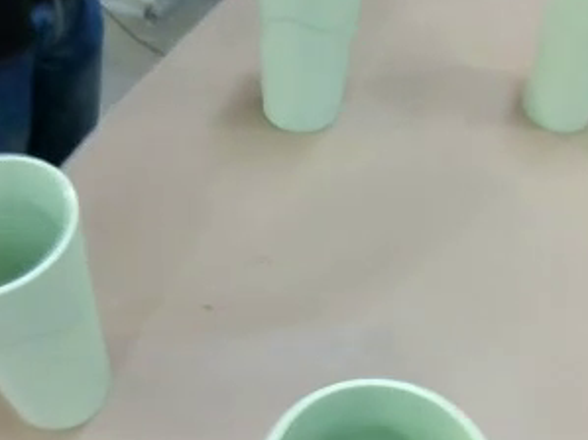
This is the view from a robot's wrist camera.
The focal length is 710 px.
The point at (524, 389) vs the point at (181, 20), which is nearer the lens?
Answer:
the point at (524, 389)
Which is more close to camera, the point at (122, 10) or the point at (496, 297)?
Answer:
the point at (496, 297)
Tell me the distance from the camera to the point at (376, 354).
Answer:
46.0 cm
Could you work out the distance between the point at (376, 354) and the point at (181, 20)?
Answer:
211.7 cm
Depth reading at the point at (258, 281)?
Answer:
49.6 cm
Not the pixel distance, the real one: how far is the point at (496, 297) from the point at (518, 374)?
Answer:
6.3 cm
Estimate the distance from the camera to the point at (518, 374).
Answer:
45.6 cm
